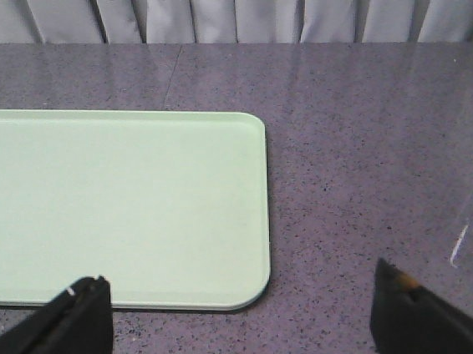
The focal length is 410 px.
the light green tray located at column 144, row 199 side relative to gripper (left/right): left
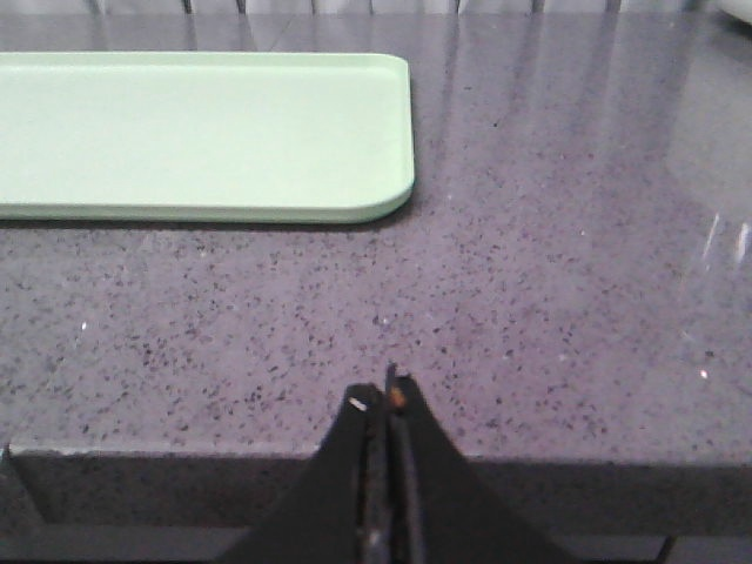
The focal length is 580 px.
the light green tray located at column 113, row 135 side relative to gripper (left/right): left
